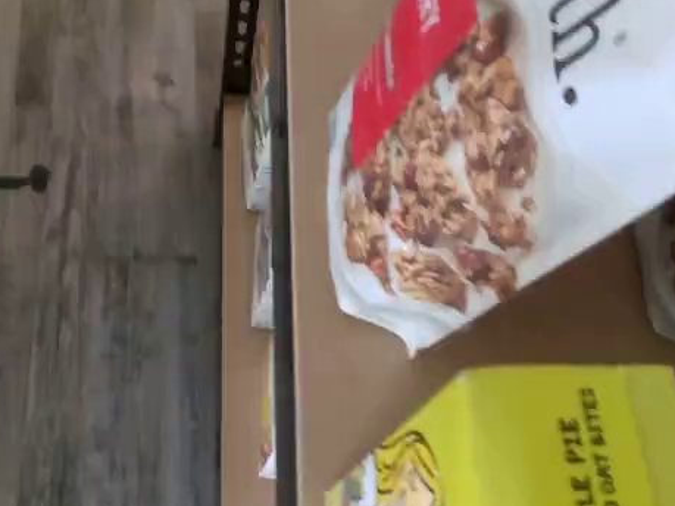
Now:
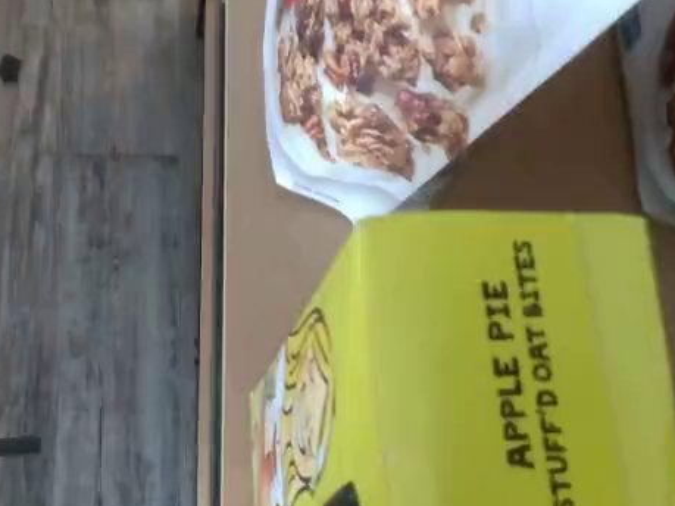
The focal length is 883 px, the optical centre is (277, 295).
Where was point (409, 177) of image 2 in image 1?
[462, 310]
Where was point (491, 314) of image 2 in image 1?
[567, 443]
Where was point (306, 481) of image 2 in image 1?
out of view
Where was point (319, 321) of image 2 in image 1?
[419, 441]
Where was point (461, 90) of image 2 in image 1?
[511, 249]
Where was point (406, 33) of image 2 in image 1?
[466, 205]
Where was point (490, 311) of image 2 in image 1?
[566, 440]
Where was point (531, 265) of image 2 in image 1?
[595, 406]
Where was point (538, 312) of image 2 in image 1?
[602, 442]
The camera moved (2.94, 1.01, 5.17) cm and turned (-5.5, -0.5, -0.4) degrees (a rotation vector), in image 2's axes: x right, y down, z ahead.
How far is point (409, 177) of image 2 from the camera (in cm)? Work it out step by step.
Same point in image 1: (462, 310)
Lens distortion: small
With the camera's turn undone = (462, 310) rotated by (5.5, 0.5, 0.4) degrees = (471, 226)
Disparity in x = 471 − 409 = 62 px
Pixels from centre = 471 − 277 = 194 px
Depth = (focal length × move right − pixels from centre × move ahead) / disparity = (883 × 2.94 − 194 × 5.17) / 62 = (2596.02 − 1002.98) / 62 = 1593.04 / 62 = 25.7 cm
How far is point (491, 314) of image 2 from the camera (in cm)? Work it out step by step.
Same point in image 1: (567, 443)
Lens distortion: small
With the camera's turn undone = (567, 443) rotated by (5.5, 0.5, 0.4) degrees = (571, 359)
Disparity in x = 571 − 491 = 80 px
Pixels from centre = 571 − 277 = 294 px
Depth = (focal length × move right − pixels from centre × move ahead) / disparity = (883 × 2.94 − 294 × 5.17) / 80 = (2596.02 − 1519.98) / 80 = 1076.04 / 80 = 13.5 cm
